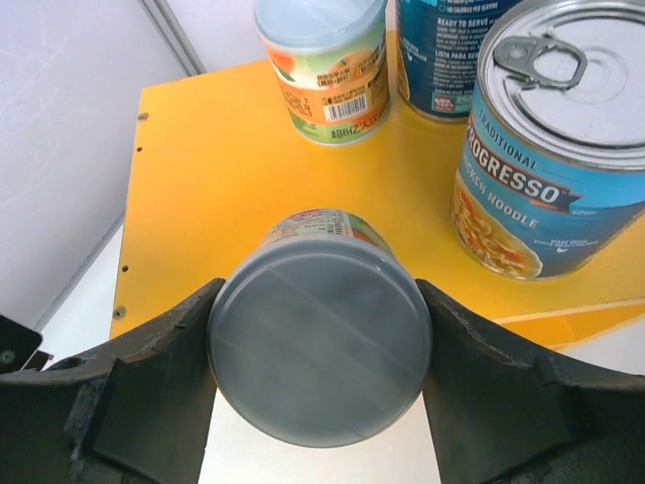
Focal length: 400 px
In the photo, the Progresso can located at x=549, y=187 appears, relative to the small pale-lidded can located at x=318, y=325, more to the right.
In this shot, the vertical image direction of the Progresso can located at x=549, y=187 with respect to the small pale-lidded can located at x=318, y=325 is up.
